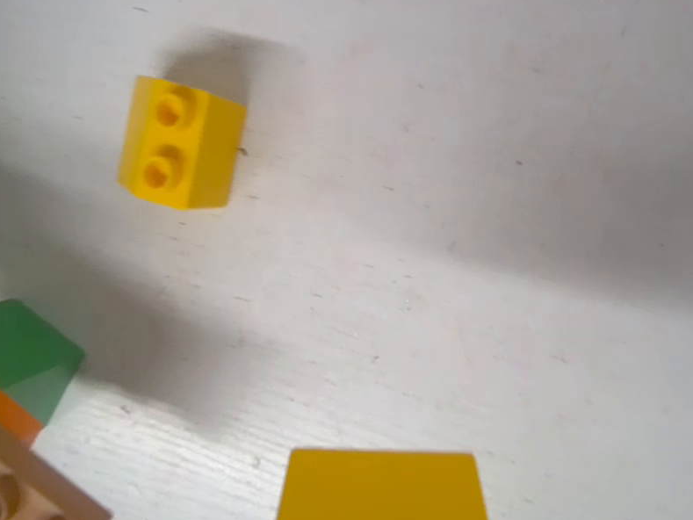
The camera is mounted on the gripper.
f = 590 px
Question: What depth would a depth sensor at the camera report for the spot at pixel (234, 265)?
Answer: 0.196m

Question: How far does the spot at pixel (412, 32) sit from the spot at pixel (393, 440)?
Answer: 0.120m

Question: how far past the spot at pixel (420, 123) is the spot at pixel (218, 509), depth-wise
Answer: 0.027m

